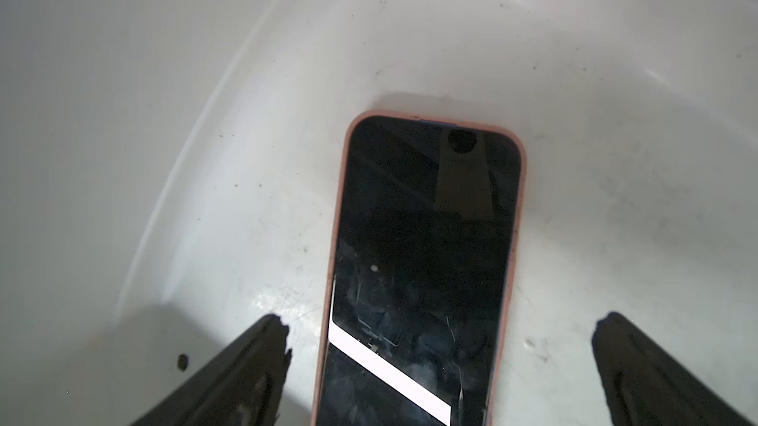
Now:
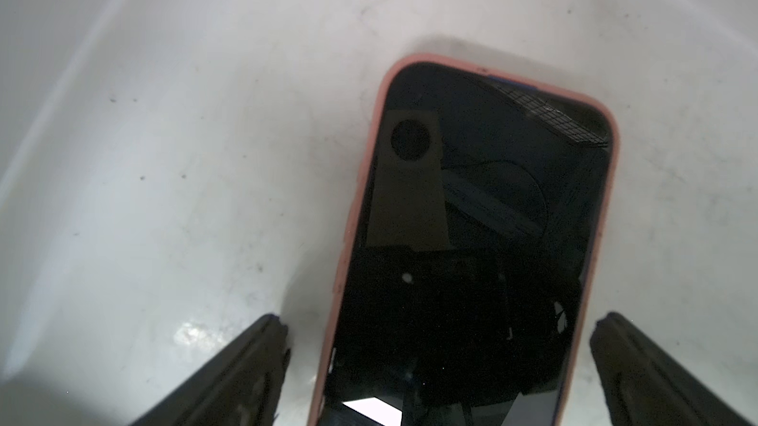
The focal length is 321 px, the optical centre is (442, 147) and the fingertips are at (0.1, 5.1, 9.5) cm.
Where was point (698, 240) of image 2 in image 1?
[647, 256]
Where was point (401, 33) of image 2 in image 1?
[403, 88]
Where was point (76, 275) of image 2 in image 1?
[199, 244]
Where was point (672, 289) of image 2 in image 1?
[621, 295]
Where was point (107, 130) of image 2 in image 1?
[217, 155]
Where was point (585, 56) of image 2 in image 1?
[547, 102]
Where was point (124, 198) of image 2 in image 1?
[226, 198]
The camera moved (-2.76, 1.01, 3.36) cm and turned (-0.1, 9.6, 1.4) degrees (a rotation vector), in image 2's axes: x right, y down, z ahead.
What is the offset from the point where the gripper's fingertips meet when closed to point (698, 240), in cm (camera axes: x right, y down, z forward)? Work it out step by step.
Match in image 1: (647, 256)
Lens distortion: small
With the camera's turn undone = (647, 256) rotated by (0.1, -9.6, -1.4) degrees = (580, 242)
Disparity in x = 580 − 698 = -118 px
Pixels from centre = 580 − 442 = 138 px
Depth = (focal length × move right − pixels from centre × move ahead) ÷ disparity = (321 × (-2.76) − 138 × 3.36) ÷ (-118) = (-885.96 − 463.68) ÷ (-118) = -1349.64 ÷ (-118) = 11.4 cm
Right of the camera ≈ 9.1 cm
Down from the camera ≈ 3.1 cm
Offset = (right, down, depth) − fingertips = (9.1, 3.1, 11.4) − (0.1, 5.1, 9.5) = (9.0, -2.0, 1.9) cm
If I closed now, would that point be between the fingertips? no
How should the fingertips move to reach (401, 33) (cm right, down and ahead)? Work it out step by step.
Match in image 1: (403, 88)
Lens distortion: small
With the camera's turn undone = (403, 88) rotated by (0.1, -9.6, -1.4) degrees = (345, 87)
Disparity in x = 345 − 401 = -56 px
Pixels from centre = 345 − 442 = -97 px
Depth = (focal length × move right − pixels from centre × move ahead) ÷ disparity = (321 × (-2.76) − (-97) × 3.36) ÷ (-56) = (-885.96 − (-325.92)) ÷ (-56) = -560.04 ÷ (-56) = 10.0 cm
Right of the camera ≈ -1.3 cm
Down from the camera ≈ -3.3 cm
Offset = (right, down, depth) − fingertips = (-1.3, -3.3, 10.0) − (0.1, 5.1, 9.5) = (-1.4, -8.4, 0.5) cm
If I closed now, would that point be between the fingertips? no
